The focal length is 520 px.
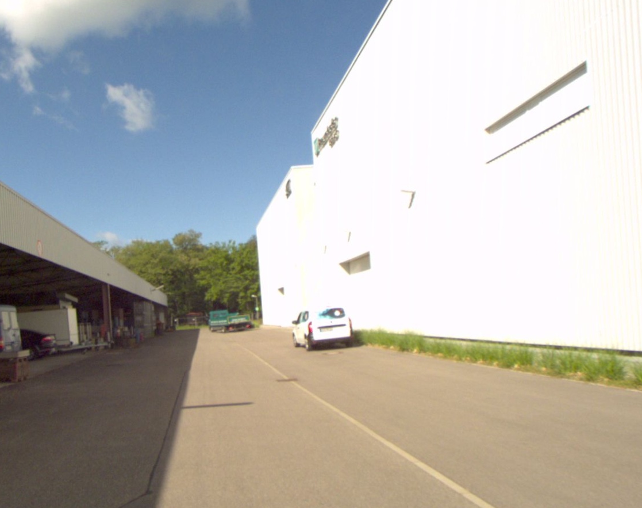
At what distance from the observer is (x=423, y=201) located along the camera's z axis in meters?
22.4

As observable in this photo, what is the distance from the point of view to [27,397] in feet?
34.8

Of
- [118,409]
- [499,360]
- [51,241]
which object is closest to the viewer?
[118,409]

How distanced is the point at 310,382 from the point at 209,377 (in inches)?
121

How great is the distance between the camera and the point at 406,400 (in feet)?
32.8

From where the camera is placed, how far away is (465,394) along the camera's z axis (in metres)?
10.5

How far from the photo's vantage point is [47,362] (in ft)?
66.7

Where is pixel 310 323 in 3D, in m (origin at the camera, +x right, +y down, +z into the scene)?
(-0.56, 2.72, 20.83)

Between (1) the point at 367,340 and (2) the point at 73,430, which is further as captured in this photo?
(1) the point at 367,340

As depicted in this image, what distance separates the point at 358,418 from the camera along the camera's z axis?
868 cm

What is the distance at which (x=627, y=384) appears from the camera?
9558 mm

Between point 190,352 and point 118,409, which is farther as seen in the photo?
point 190,352

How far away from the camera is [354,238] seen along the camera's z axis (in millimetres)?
31607

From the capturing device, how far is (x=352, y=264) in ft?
114

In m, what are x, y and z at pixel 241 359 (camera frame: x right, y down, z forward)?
(-3.26, 4.16, 20.51)

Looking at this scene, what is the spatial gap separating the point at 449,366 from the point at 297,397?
198 inches

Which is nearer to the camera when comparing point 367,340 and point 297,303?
point 367,340

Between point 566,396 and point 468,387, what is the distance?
5.99 ft

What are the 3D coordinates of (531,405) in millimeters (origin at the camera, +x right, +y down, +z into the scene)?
(3152, 2425, 9093)

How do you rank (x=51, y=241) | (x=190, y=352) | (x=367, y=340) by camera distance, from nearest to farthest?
1. (x=51, y=241)
2. (x=367, y=340)
3. (x=190, y=352)

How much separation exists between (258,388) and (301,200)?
121ft

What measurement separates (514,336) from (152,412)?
11.4 meters

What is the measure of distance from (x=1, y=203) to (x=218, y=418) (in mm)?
9414
